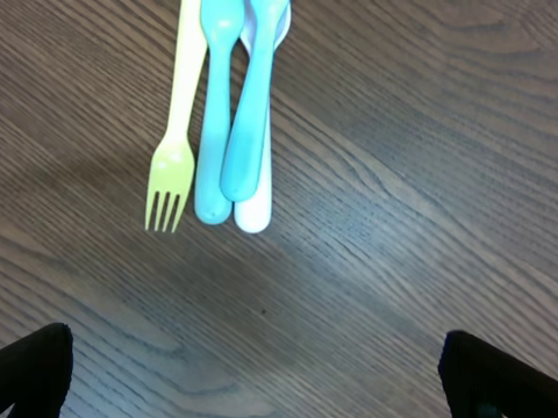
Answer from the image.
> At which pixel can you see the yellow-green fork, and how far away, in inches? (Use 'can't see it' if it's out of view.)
x=171, y=151, 8.6in
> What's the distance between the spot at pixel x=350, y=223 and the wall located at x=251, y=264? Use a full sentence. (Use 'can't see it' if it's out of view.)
can't see it
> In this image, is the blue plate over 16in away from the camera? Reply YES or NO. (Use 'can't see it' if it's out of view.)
can't see it
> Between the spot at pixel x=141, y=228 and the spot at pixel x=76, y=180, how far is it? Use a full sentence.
The Euclidean distance from the spot at pixel x=76, y=180 to the spot at pixel x=141, y=228 measures 1.9in.
